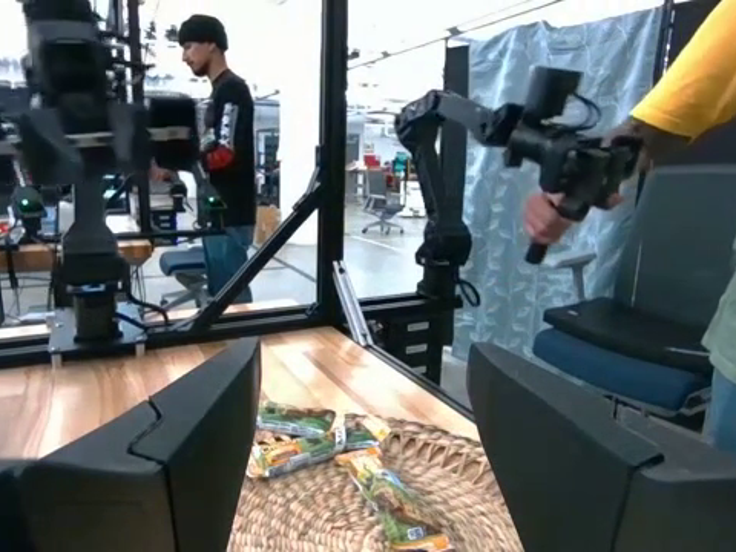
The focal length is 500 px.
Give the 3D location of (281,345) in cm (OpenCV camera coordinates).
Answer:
(-13.7, 10.9, 77.0)

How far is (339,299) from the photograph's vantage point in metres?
0.89

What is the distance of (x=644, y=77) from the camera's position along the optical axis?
2.40 m

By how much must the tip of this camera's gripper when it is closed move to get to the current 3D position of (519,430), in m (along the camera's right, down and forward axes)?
(0.024, 0.007, -0.023)

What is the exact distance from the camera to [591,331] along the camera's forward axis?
1.89 m

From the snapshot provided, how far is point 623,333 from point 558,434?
78.45 inches

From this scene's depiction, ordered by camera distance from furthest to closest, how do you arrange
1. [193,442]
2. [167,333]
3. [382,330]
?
[382,330], [167,333], [193,442]

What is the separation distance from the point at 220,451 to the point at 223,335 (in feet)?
2.46

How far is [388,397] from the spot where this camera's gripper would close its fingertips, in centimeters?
51.3

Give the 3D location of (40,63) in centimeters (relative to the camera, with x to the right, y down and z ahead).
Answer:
(-26.8, -17.4, 38.5)

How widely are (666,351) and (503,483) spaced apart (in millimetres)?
1869

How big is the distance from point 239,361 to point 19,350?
723mm

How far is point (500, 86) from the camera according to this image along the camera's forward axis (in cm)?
309.6

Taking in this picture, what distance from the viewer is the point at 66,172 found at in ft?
1.26

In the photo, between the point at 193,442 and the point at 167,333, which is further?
the point at 167,333

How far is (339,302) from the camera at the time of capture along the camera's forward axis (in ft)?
2.93

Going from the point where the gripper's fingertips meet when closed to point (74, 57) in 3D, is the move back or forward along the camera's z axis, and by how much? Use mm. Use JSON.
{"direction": "forward", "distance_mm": 285}

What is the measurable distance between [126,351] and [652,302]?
2.16 meters

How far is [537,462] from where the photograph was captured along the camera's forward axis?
0.266 ft

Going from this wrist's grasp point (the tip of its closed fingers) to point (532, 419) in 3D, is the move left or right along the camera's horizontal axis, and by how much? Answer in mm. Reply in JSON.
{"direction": "right", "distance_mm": 25}

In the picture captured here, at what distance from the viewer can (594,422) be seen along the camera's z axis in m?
0.07

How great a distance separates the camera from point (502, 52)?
3.08 metres

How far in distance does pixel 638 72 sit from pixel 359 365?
7.867 ft

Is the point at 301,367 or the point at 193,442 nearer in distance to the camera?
the point at 193,442

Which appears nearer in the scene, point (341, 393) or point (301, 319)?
point (341, 393)

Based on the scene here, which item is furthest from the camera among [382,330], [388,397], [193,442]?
[382,330]

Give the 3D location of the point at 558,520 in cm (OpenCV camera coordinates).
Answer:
(2.8, 3.7, 7.6)
